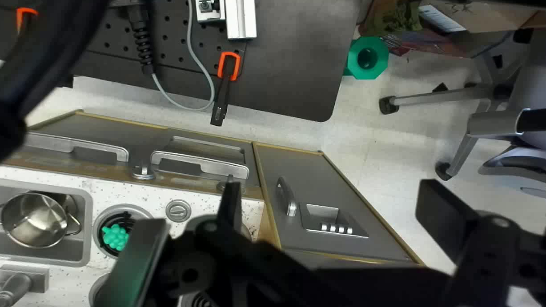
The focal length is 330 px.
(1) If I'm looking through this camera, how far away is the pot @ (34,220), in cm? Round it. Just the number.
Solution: 71
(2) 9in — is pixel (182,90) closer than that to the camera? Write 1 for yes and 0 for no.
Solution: 0
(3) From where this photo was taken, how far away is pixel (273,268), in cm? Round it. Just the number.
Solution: 8
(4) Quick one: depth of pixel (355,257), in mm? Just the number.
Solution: 558
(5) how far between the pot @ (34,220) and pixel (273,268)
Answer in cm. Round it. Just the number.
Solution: 82
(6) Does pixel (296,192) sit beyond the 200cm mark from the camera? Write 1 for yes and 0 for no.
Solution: 0
